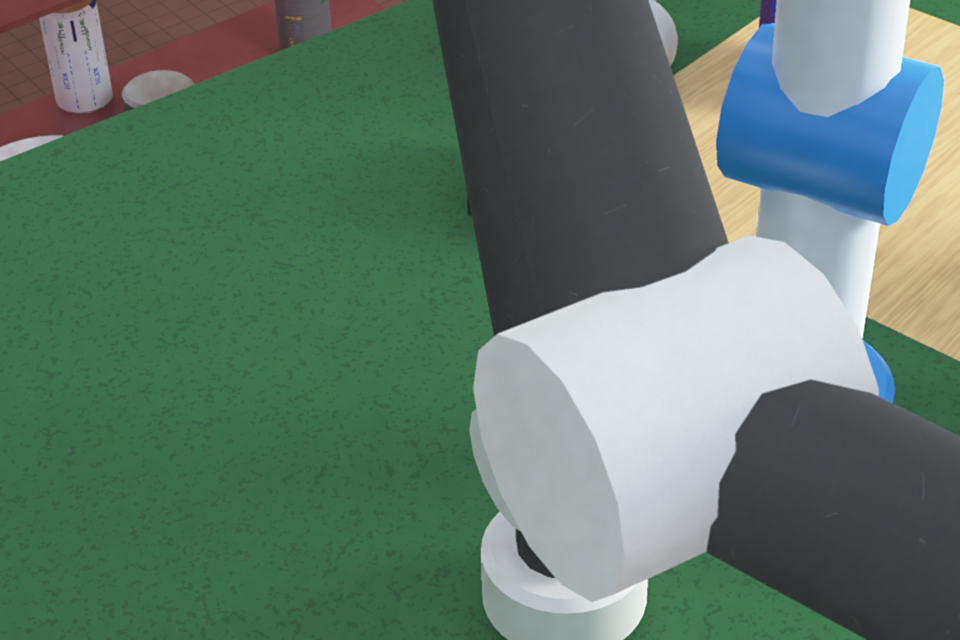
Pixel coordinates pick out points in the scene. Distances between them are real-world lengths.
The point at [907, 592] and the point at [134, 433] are 586mm apart.
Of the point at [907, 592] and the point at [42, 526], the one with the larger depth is the point at [42, 526].
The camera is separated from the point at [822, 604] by 318mm.
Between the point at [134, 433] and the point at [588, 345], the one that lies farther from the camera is the point at [134, 433].
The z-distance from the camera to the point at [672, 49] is 1039mm.
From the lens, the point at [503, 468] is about 348mm away.
